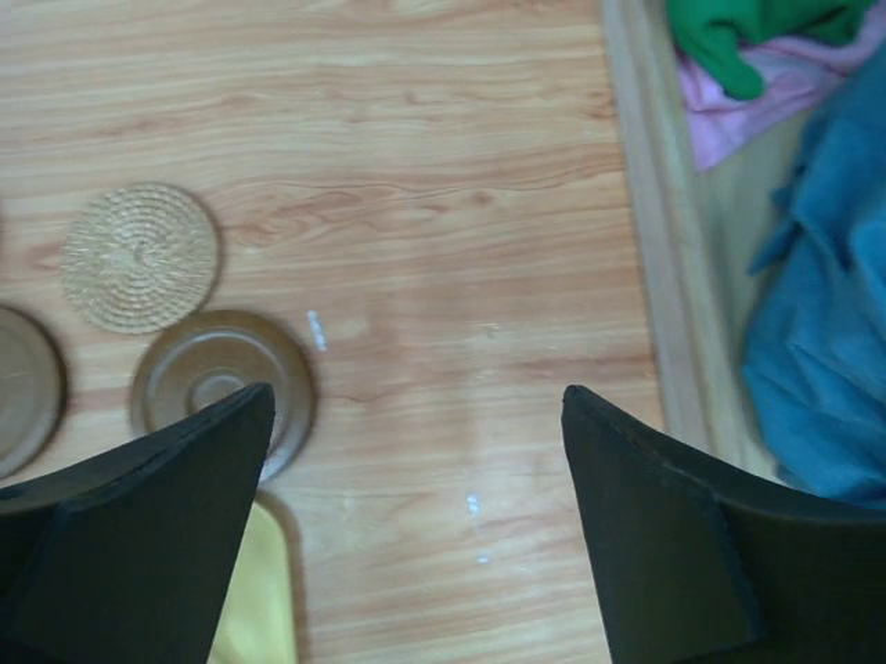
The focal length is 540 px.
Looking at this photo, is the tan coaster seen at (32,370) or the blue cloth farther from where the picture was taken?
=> Of the pair the tan coaster seen at (32,370) and the blue cloth, the one farther out is the tan coaster.
